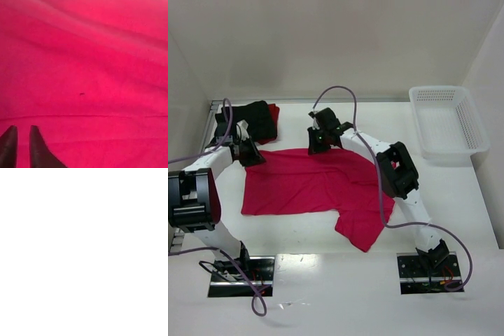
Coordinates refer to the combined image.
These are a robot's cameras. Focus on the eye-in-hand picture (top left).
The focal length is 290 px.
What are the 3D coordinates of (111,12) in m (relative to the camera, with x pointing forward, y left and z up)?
(0.216, -0.019, 0.051)

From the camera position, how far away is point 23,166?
0.700 feet

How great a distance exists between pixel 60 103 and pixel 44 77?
0.03m

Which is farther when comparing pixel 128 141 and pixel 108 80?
pixel 128 141

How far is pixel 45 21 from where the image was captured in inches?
7.10

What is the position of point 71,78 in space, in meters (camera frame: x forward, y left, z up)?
(0.212, 0.010, 0.004)

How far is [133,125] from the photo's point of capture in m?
0.26

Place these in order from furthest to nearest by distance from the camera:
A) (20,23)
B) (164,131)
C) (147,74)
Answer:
(164,131)
(147,74)
(20,23)

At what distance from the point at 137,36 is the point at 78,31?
59 millimetres

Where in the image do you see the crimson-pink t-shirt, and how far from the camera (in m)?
[55,52], 0.197 m

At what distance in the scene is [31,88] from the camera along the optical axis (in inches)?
7.64

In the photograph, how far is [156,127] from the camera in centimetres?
27.8

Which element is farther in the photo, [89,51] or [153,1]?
[153,1]

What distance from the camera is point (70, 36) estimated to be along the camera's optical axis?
0.647 feet

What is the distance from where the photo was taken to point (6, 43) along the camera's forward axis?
17.3 centimetres

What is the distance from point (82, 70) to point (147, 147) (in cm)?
12.2

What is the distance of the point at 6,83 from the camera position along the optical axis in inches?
7.13

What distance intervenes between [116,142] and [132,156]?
0.04m
